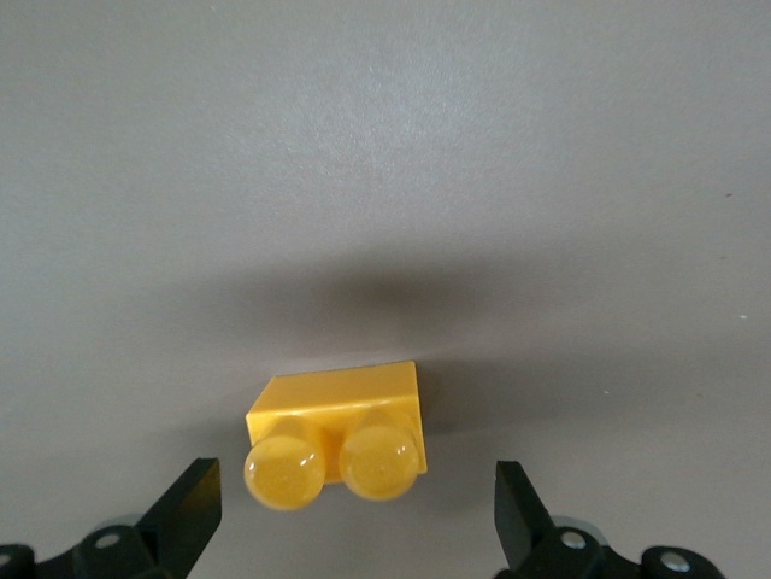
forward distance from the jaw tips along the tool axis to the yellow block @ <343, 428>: 0.6 centimeters
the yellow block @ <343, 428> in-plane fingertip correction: 0.6 centimeters to the left; 1.3 centimeters up
